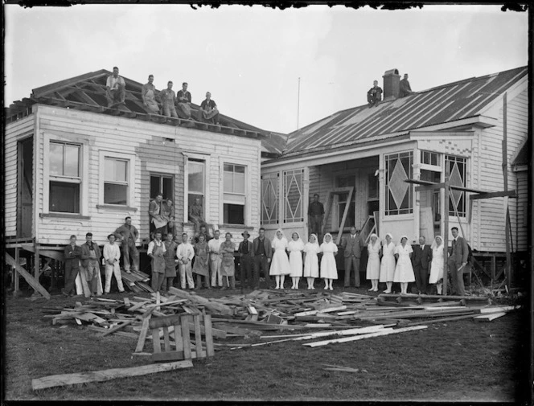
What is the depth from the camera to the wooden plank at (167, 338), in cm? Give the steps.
Opposite edges: (165, 326), (167, 351)
Actual size parallel to the image plane ≈ 39.4 cm
Apparent size = √((167 - 165)² + (351 - 326)²) = 25 px
Focal length ≈ 710 px
Depth = focal length · actual size / apparent size = 710 · 39.4 / 25 = 1119.0 cm
